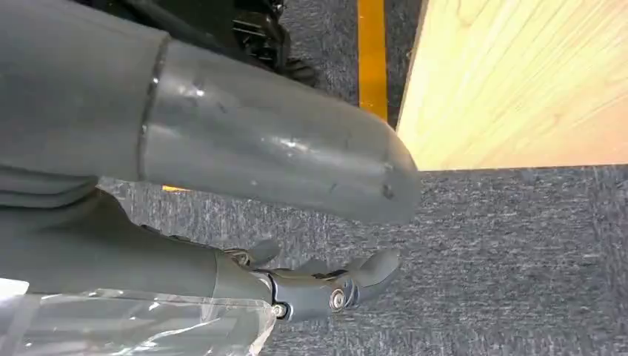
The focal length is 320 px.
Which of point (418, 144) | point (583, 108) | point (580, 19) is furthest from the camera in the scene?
point (418, 144)

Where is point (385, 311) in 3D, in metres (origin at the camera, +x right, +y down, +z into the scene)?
(0.146, 0.270, 0.660)

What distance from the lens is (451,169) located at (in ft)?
2.250

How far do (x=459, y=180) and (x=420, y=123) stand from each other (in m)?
0.324

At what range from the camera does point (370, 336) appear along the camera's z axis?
655 millimetres

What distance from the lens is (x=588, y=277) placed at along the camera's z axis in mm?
614

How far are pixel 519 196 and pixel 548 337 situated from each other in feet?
0.890

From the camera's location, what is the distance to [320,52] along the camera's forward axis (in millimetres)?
789

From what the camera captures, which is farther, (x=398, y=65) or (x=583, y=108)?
(x=398, y=65)

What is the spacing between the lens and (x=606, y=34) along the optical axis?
0.784ft

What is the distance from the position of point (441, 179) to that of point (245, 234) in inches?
17.83

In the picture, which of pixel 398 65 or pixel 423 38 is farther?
pixel 398 65

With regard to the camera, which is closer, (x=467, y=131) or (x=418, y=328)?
(x=467, y=131)

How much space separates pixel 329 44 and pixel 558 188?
0.598 meters

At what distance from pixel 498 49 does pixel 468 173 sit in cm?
47.2

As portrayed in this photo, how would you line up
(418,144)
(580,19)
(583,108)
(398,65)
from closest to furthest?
(580,19) → (583,108) → (418,144) → (398,65)

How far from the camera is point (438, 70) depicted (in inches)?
11.26

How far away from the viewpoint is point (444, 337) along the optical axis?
2.077 ft

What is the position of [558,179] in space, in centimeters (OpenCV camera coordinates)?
(50.3, -0.1, 65.3)

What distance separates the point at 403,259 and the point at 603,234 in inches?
15.32

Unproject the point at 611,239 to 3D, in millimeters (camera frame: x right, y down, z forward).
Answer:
(580, 115, 621)

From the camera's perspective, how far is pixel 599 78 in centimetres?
30.3

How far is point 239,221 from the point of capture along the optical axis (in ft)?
2.434
